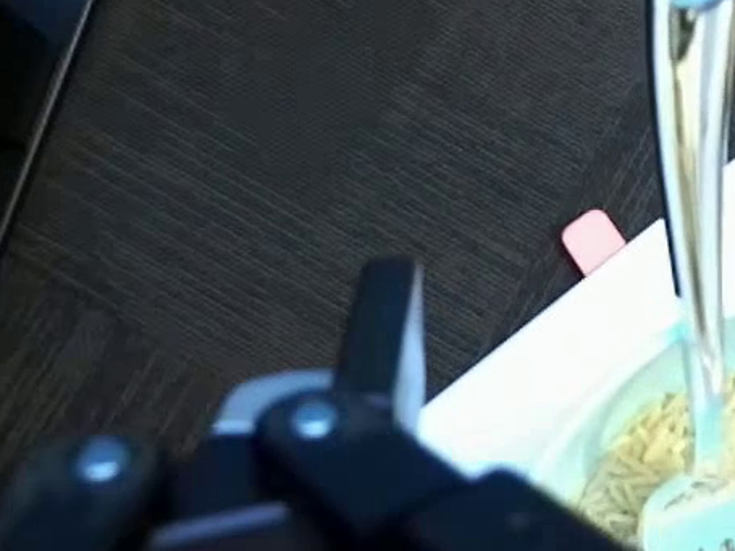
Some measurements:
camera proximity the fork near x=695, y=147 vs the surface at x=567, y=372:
The fork near x=695, y=147.
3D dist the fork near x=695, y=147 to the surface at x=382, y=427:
0.098 metres.
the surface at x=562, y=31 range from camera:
0.973 metres.
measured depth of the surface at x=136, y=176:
0.980 metres.
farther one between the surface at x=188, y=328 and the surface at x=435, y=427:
The surface at x=188, y=328.
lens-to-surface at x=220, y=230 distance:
0.975 metres.
